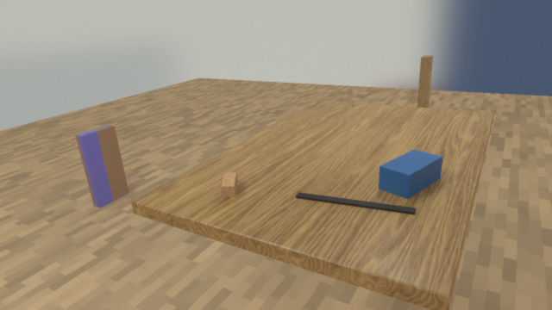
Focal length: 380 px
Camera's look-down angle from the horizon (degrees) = 21
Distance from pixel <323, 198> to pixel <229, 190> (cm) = 18
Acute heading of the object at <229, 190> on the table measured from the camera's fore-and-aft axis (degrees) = 0
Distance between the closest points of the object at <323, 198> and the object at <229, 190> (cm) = 12
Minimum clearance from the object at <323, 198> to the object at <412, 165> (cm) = 4
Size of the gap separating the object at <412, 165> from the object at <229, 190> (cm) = 28
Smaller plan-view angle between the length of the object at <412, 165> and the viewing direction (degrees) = 51
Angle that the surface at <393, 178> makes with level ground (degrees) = 90
